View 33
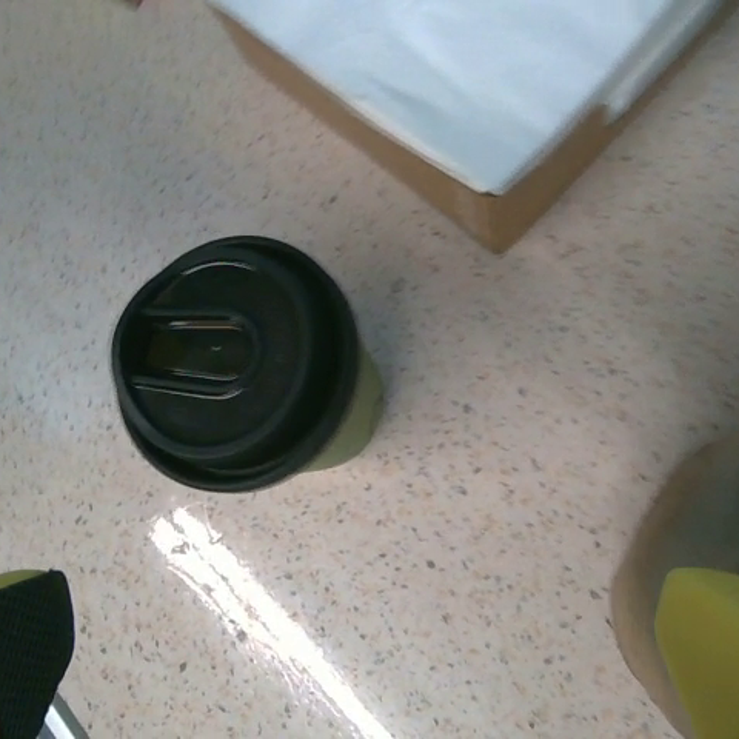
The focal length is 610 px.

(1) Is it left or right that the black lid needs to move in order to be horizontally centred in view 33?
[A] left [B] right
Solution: B
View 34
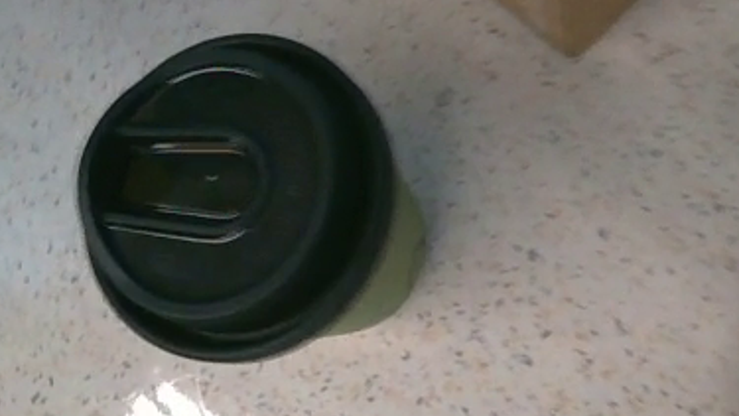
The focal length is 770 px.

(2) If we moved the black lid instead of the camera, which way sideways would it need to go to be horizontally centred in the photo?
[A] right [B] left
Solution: A
